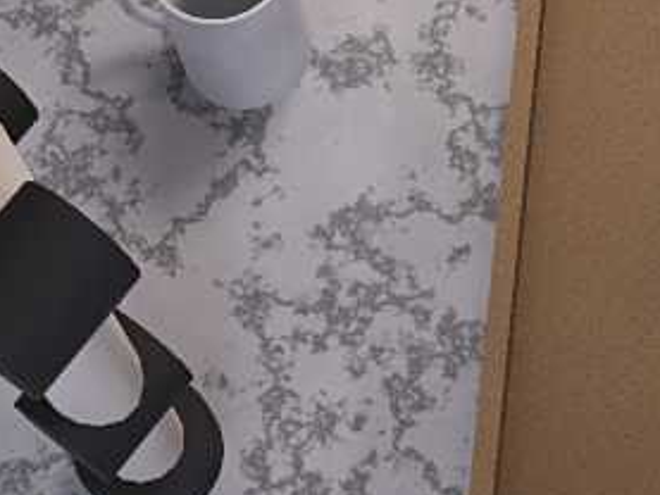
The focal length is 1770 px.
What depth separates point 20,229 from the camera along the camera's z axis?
74.2 centimetres

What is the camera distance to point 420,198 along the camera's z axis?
3.593 feet

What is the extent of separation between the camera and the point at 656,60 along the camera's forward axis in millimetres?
1109

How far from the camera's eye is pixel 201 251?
1098 millimetres

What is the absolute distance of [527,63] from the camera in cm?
103.7

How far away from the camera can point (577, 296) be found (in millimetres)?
1058

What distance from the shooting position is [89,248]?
74.2 centimetres

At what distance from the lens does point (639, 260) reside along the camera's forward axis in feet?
3.485
